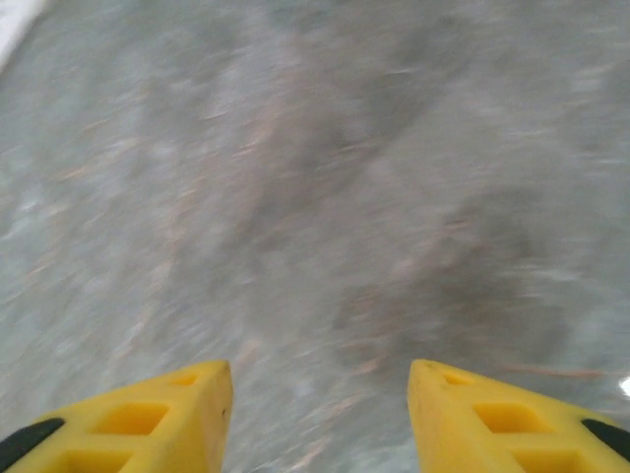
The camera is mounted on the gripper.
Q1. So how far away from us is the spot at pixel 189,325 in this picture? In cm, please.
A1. 14.9

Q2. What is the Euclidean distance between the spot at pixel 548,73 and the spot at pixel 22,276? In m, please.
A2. 0.235

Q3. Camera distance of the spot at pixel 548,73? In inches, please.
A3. 4.0

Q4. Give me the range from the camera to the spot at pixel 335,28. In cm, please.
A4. 12.4

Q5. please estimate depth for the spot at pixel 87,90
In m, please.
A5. 0.169

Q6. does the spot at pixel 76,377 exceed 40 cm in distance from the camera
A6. no

